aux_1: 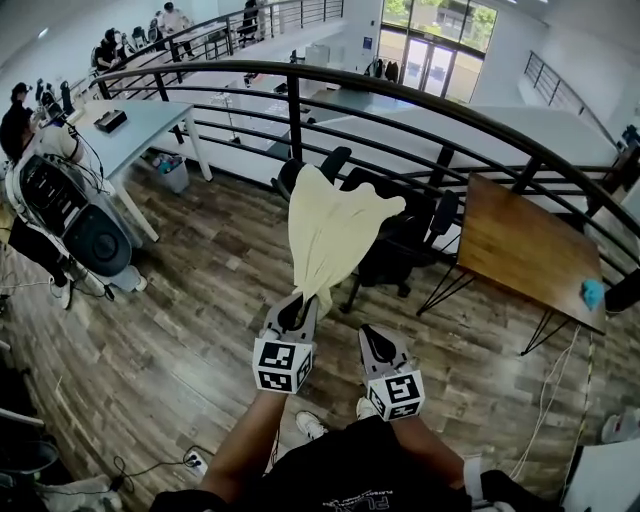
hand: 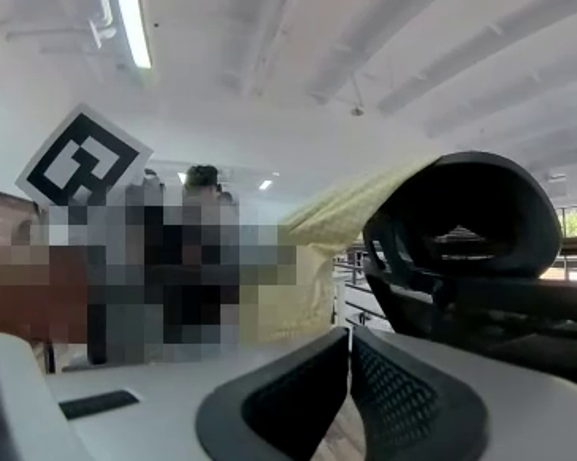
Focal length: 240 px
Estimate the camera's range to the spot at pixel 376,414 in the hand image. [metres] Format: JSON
{"answer_m": 0.08}

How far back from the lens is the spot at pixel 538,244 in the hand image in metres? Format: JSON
{"answer_m": 0.17}

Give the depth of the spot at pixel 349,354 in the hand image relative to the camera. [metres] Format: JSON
{"answer_m": 0.10}

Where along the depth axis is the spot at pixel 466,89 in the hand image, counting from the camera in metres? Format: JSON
{"answer_m": 2.81}

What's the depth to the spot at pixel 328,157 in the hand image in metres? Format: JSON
{"answer_m": 4.38}

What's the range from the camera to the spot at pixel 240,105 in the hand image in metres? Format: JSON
{"answer_m": 3.78}

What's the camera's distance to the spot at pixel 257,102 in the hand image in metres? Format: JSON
{"answer_m": 3.79}

